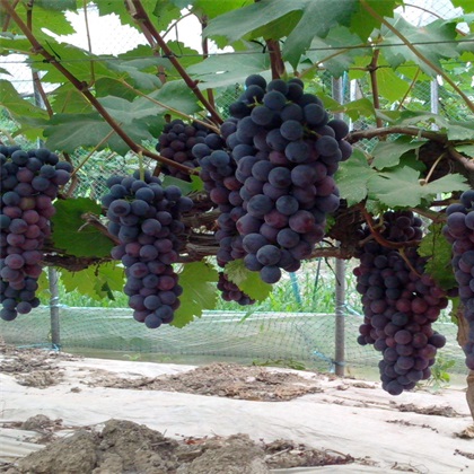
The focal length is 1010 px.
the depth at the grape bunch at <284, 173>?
1.103 m
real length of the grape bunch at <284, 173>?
0.223 m
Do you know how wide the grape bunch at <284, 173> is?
0.136 m
